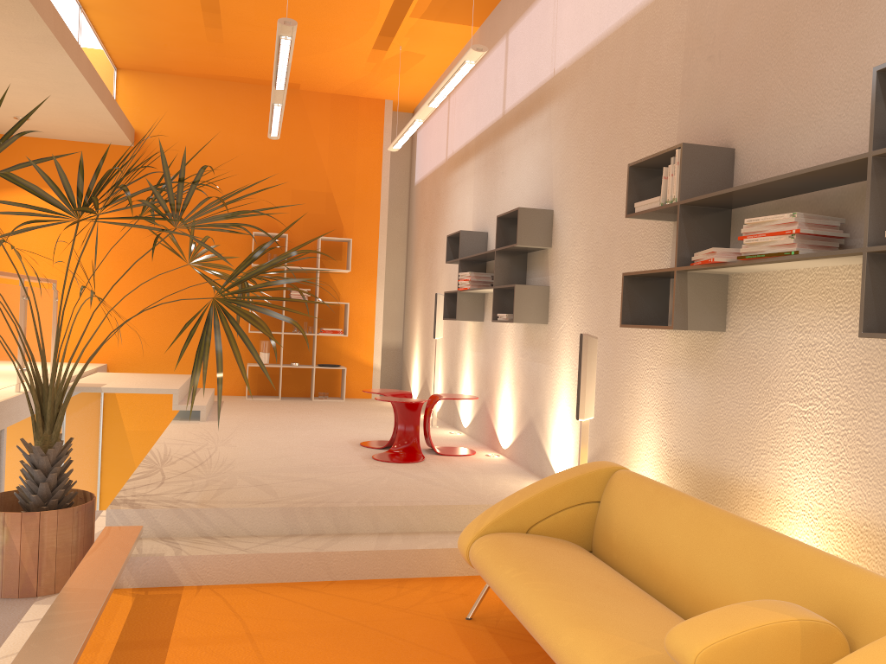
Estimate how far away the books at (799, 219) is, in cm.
269.0
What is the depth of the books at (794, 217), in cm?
269.1
